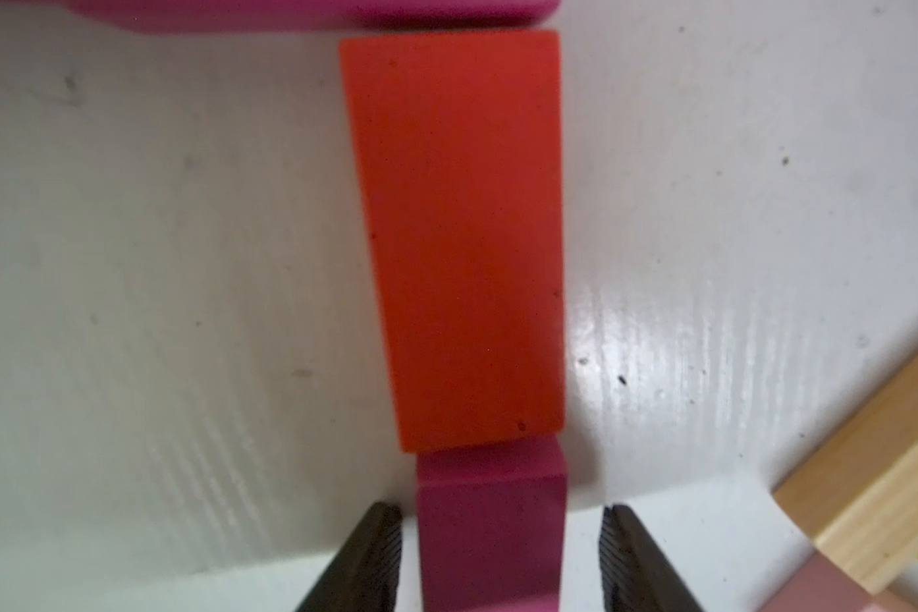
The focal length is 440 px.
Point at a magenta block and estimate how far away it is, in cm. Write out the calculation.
Pixel: (492, 541)
Endpoints: (419, 555), (562, 555)
Size in the image = 562 - 419 = 143 px
Actual size ≈ 2.7 cm
Distance from the camera = focal length × actual size / size in the image = 440 × 2.7 / 143 = 8.3 cm
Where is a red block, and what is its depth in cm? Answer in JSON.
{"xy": [460, 240], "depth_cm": 6.5}
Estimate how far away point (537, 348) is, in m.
0.072
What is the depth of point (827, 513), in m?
0.097
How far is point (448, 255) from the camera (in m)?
0.066
